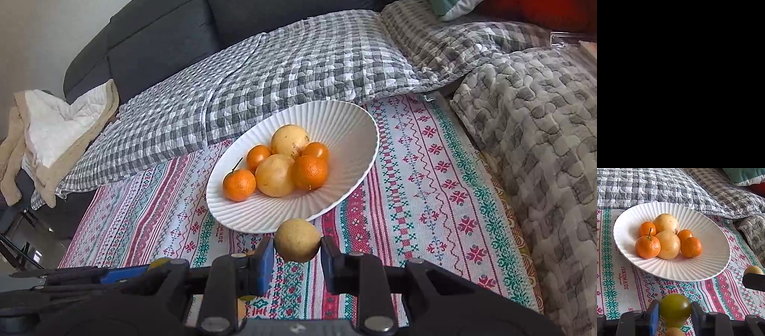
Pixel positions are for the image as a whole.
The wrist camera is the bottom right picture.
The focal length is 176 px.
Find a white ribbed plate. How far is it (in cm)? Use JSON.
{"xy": [699, 268], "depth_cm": 28.7}
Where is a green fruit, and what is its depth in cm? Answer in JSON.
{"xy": [675, 307], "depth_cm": 14.3}
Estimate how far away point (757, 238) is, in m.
0.410
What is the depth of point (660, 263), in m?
0.281
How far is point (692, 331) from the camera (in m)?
0.234
